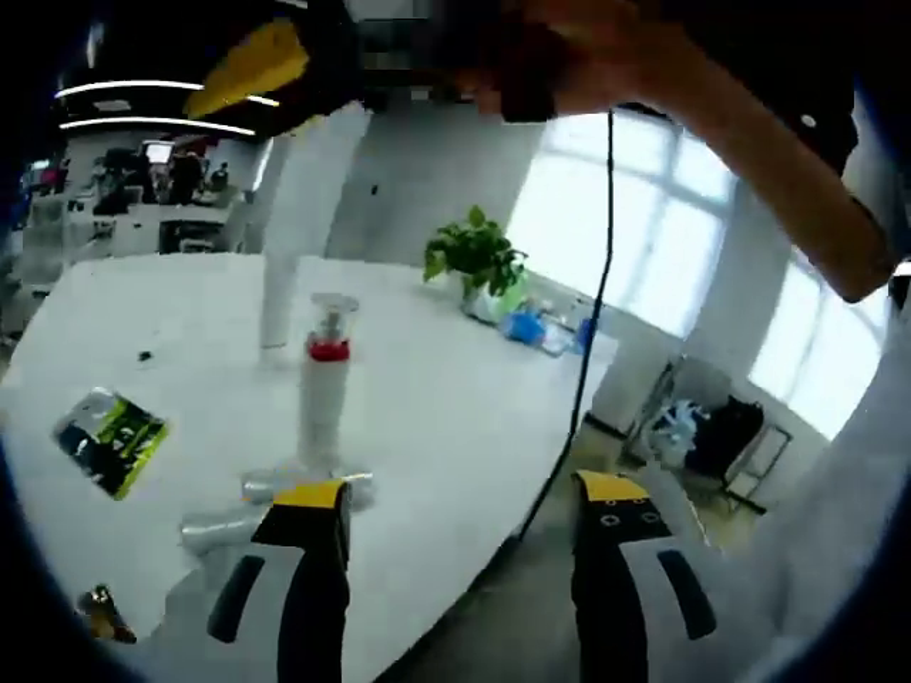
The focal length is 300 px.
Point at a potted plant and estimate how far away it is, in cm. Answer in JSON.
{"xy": [473, 248], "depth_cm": 101.9}
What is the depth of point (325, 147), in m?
2.269
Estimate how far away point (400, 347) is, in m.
0.600
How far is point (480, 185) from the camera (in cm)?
243.0
